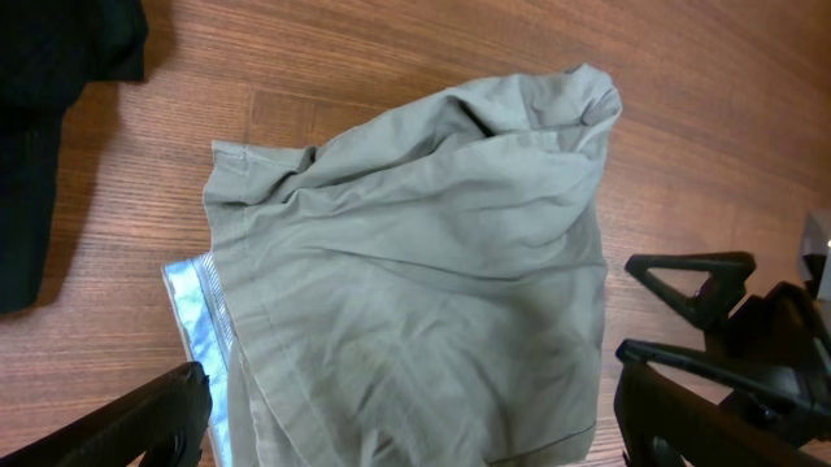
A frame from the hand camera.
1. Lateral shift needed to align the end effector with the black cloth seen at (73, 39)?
I'd say 158 millimeters to the left.
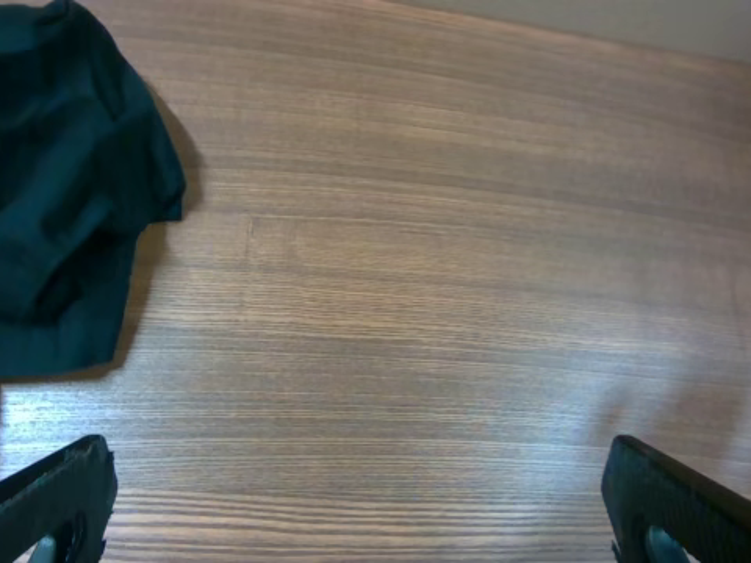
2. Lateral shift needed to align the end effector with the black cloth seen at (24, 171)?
I'd say 231 millimeters to the left.
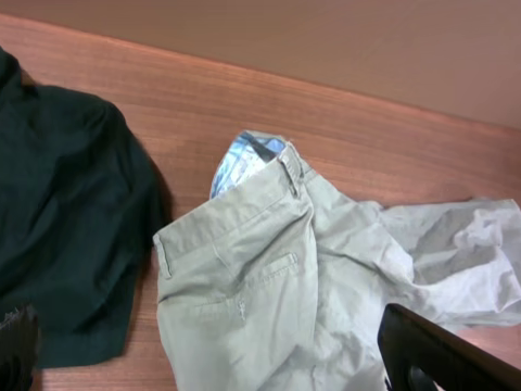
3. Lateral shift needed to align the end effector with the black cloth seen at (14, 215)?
I'd say 176 millimeters to the left.
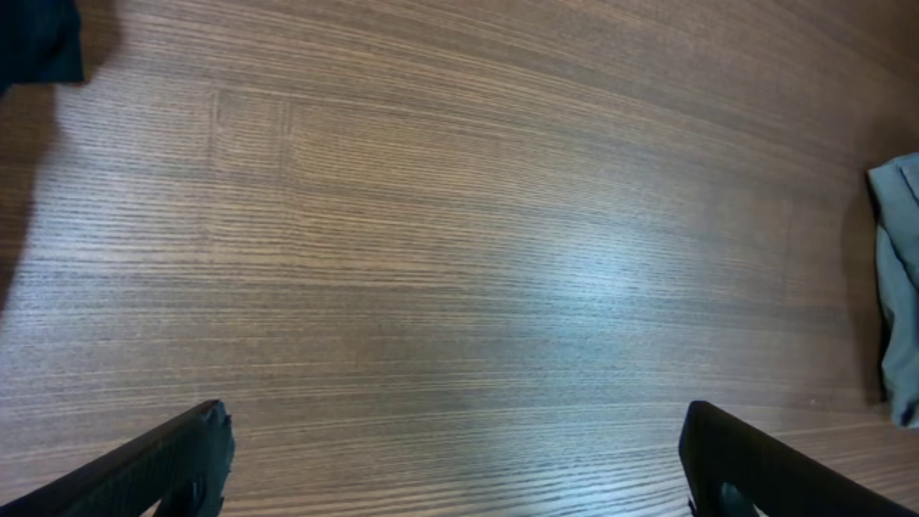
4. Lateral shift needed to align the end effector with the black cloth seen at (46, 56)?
I'd say 183 millimeters to the left.
